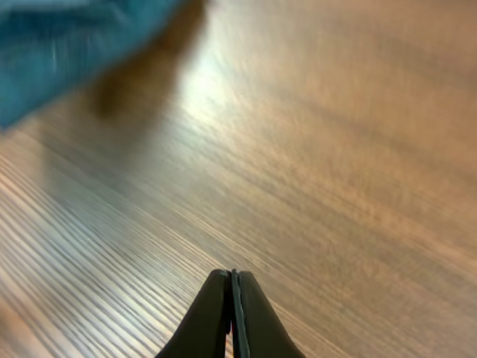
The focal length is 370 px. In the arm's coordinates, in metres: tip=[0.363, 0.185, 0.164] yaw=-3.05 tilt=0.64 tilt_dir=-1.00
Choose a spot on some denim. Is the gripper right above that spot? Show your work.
Denim: pixel (6, 23)
Spot straight below the gripper: (312, 234)
Offset right in the image ≈ -0.192 m
Offset up in the image ≈ 0.141 m
Image right, in the arm's axes = (cos(yaw), sin(yaw)) = (cos(-3.05), sin(-3.05)) = (-0.996, -0.091)
Image up, in the arm's axes = (-sin(yaw), cos(yaw)) = (0.091, -0.996)
Move = offset right × image right + offset up × image up = -0.192 × (-0.996, -0.091) + 0.141 × (0.091, -0.996) = (0.204, -0.123) m
Target = tip + move = (0.363, 0.185) + (0.204, -0.123) = (0.567, 0.062) m
Length of the move = √(0.204² + (-0.123)²) = 0.238 m
Lined up (within 0.02 m)? 0.238 ≥ 0.02, so no
